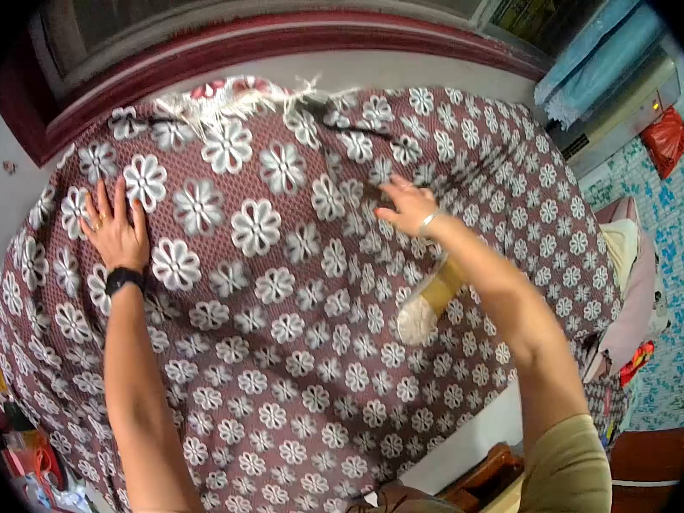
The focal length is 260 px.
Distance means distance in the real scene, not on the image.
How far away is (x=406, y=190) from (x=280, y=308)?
1.122ft

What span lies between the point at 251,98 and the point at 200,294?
1.108 feet

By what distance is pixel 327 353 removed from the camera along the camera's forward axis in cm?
68.1

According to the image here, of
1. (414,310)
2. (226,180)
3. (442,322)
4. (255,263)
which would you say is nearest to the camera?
(226,180)

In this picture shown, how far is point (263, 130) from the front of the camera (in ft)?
1.186

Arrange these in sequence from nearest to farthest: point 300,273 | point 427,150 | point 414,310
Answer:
point 300,273, point 427,150, point 414,310

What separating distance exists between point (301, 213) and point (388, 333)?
532 mm

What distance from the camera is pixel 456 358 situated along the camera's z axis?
2.681 feet

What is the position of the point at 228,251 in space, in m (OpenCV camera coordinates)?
(-0.175, -0.009, 0.378)

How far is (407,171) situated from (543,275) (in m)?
0.803

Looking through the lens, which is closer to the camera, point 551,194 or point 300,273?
point 300,273

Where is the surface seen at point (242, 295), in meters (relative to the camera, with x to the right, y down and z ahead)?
(-0.186, 0.073, 0.463)

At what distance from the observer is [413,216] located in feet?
1.255

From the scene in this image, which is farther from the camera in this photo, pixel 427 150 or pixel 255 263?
pixel 427 150

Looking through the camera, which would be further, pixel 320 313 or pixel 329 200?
pixel 320 313

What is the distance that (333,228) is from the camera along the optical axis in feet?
1.678

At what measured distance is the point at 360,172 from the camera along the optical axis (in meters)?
0.531

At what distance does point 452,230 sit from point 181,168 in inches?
15.49

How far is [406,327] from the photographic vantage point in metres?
0.737

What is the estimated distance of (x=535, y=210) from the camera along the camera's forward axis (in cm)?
84.0

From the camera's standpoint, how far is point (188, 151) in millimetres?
318

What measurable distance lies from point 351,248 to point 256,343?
0.317 metres

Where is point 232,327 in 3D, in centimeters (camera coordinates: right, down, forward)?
(-23.1, 14.7, 50.4)
